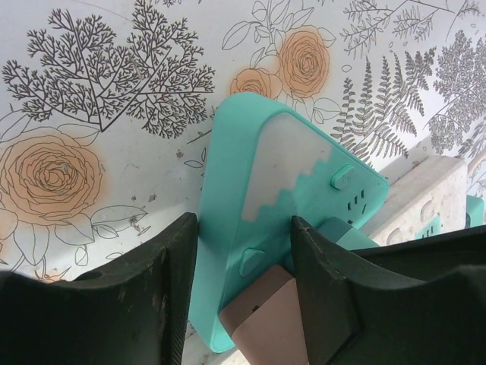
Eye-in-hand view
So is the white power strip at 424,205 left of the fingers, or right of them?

right

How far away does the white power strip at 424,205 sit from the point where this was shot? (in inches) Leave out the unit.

9.1

